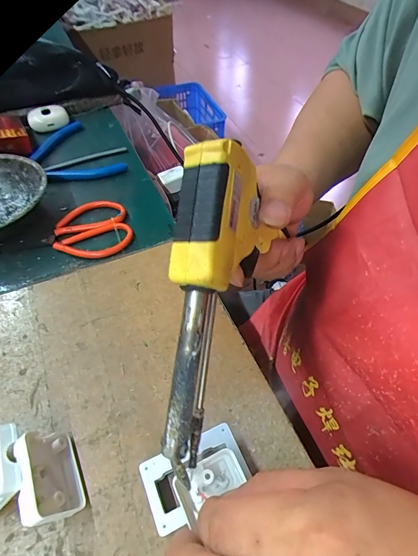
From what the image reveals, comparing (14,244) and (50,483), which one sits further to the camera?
(14,244)

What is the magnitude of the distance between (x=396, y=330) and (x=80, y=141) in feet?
1.407

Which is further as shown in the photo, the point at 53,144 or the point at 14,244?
the point at 53,144

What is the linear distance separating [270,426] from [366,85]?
0.314 metres

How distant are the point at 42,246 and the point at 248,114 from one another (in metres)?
2.301

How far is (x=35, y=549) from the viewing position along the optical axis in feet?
0.621

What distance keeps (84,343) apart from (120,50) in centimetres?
138.8

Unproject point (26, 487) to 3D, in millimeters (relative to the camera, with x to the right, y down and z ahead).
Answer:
(-100, 115, 180)

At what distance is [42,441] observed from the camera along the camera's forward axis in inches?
8.29

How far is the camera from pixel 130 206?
37.1cm

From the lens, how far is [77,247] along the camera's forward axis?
13.25 inches

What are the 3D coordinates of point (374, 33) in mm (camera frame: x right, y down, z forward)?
(144, -213, 286)

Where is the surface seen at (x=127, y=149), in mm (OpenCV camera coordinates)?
(-109, -172, 440)

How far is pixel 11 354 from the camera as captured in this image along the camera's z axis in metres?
0.262

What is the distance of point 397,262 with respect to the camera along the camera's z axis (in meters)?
0.211

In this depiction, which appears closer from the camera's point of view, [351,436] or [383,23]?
[351,436]

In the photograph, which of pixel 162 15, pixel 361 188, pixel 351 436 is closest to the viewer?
pixel 351 436

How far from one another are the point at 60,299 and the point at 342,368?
23.8 cm

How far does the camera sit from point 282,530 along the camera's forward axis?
120mm

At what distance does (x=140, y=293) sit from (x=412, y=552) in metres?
0.242

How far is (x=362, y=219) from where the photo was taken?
239 millimetres

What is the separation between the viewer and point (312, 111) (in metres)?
0.360

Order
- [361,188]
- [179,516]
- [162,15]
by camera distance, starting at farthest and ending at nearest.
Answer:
[162,15] → [361,188] → [179,516]
